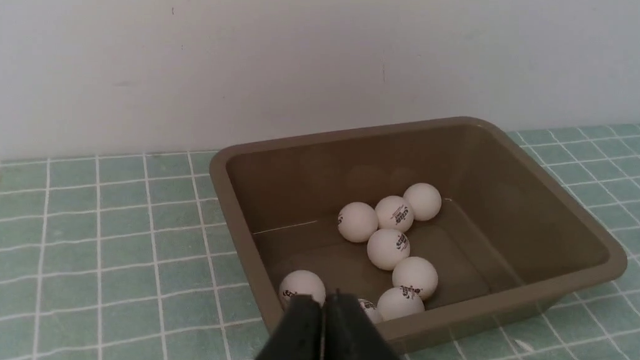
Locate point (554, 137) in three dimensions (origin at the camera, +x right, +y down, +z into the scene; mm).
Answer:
(318, -57, 769)

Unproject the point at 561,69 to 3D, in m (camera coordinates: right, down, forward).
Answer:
(0.301, -0.138, 0.711)

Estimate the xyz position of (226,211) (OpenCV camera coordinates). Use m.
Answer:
(-0.070, 0.024, 0.422)

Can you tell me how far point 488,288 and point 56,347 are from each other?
0.376m

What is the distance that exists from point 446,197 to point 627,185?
257 mm

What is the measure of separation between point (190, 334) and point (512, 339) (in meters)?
0.275

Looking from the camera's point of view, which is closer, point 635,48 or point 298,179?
point 298,179

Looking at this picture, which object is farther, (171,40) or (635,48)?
(635,48)

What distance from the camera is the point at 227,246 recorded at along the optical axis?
530mm

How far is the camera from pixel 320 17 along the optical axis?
570 millimetres

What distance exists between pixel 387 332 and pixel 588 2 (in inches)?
19.28

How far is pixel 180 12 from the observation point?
527mm

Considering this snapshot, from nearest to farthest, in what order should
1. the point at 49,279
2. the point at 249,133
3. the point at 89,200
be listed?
the point at 49,279 → the point at 89,200 → the point at 249,133

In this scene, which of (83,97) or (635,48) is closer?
(83,97)

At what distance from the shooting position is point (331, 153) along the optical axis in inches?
20.57

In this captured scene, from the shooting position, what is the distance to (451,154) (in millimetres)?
588

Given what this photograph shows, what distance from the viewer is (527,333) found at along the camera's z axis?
497mm

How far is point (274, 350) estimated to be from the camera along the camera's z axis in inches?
3.53

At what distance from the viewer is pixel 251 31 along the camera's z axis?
1.834 ft

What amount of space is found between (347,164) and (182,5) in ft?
0.697

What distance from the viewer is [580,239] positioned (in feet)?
1.570

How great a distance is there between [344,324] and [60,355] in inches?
15.53

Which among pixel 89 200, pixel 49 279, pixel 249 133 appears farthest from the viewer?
pixel 249 133
